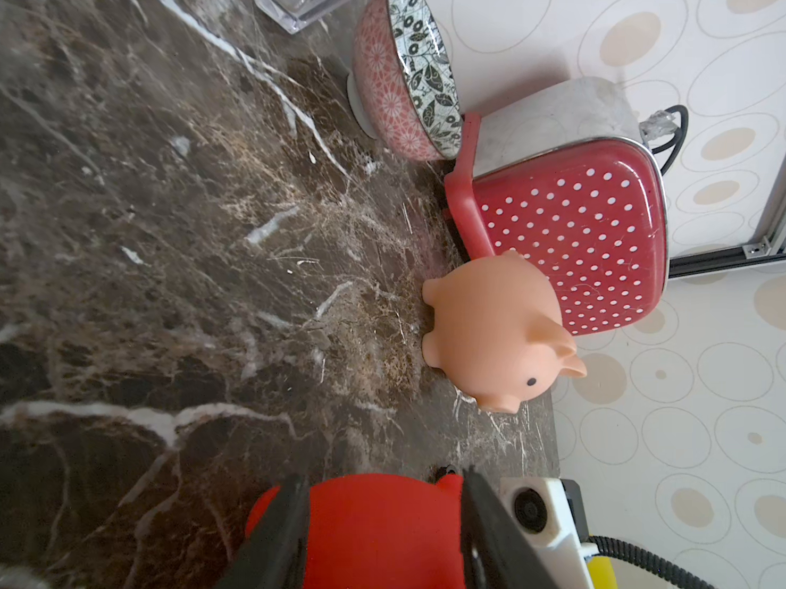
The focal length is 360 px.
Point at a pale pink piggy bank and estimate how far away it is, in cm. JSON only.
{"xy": [498, 341], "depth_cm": 25.8}
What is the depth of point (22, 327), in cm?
9.9
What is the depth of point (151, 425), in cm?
12.2
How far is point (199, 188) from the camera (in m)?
0.151
